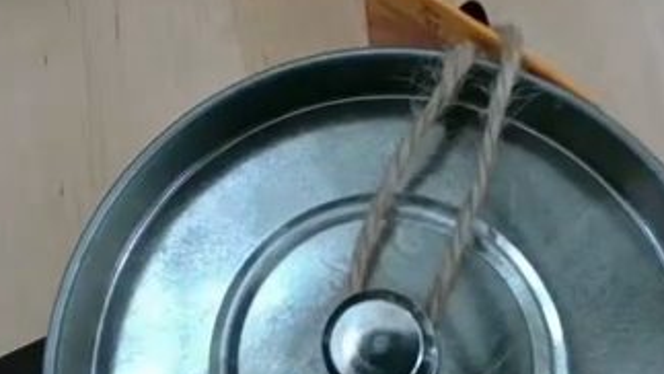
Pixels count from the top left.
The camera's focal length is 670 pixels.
Which one is closer to the lens, the spot at pixel [122, 38] or the spot at pixel [169, 366], in this image?
A) the spot at pixel [169, 366]
B) the spot at pixel [122, 38]
Answer:
A) the spot at pixel [169, 366]
Could you estimate how far the spot at pixel [607, 360] is from the camera?
A) 5.9in
B) 2.8in
Answer:
B) 2.8in
Does the spot at pixel [116, 352] lie beyond 1.8in of the camera?
A) Yes
B) No
Answer:
A) Yes
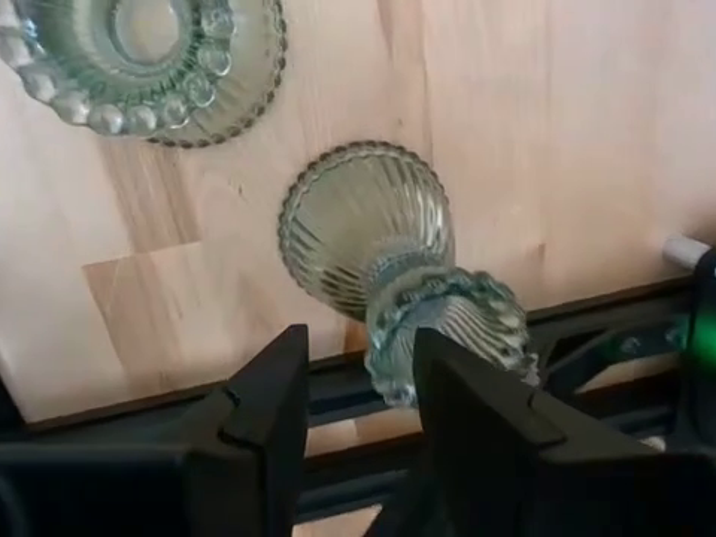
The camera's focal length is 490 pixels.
Which one is closer to the lens, the spot at pixel [382, 129] or the spot at pixel [701, 266], in this image?
A) the spot at pixel [701, 266]
B) the spot at pixel [382, 129]
Answer:
B) the spot at pixel [382, 129]
Could you estimate how far the spot at pixel [376, 48] is from the camera?
A) 3.2in
B) 6.5in
Answer:
B) 6.5in
Does the spot at pixel [430, 300] lie beyond 8in of the camera?
A) No
B) Yes
Answer:
A) No
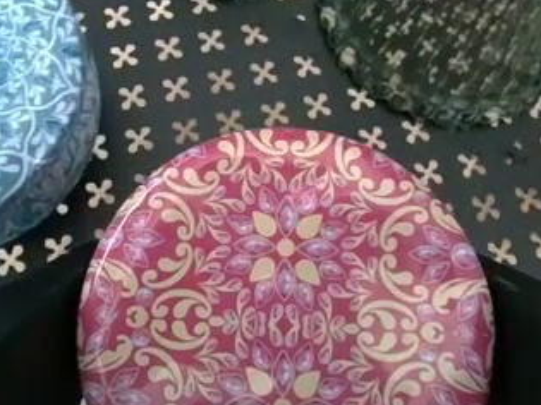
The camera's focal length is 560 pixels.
Which one is closer to the lens, the spot at pixel [182, 138] or the spot at pixel [406, 347], in this image?
A) the spot at pixel [406, 347]
B) the spot at pixel [182, 138]
Answer:
A) the spot at pixel [406, 347]
Could you estimate how far the spot at pixel [454, 28] is from the camera?
A) 10.8in
B) 7.3in
C) 3.4in
D) 5.0in
Answer:
D) 5.0in
Does the spot at pixel [387, 151] lie beyond 8in of the camera?
A) Yes
B) No
Answer:
B) No
